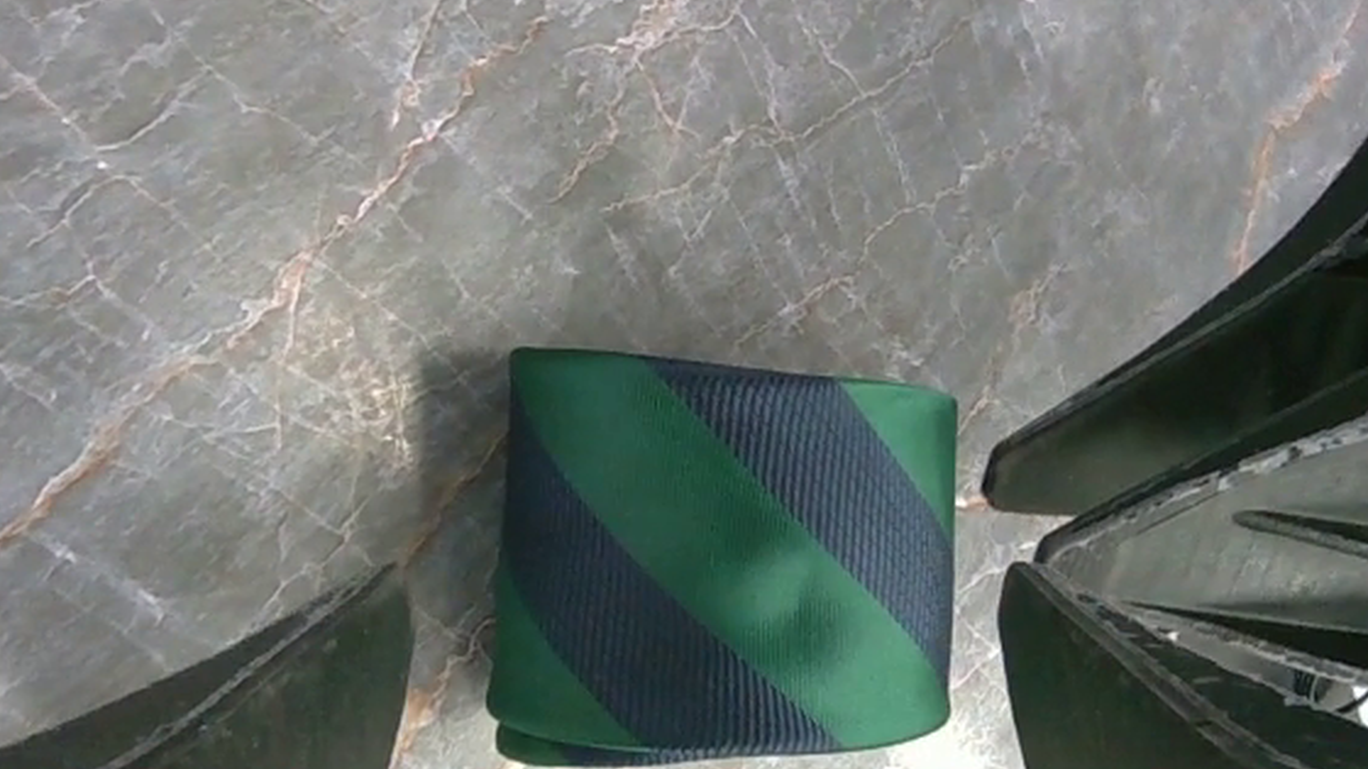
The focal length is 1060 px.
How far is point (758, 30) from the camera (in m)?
0.23
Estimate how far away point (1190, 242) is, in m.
0.33
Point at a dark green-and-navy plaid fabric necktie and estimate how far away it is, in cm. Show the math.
Location: (726, 540)
Edge pixels: (504, 554), (950, 577)
Apparent size = sqrt((950 - 504)^2 + (577 - 554)^2) = 447 px
Physical size ≈ 7.8 cm
Depth = focal length * physical size / apparent size = 1060 * 7.8 / 447 = 18.5 cm
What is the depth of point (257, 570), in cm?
18.2
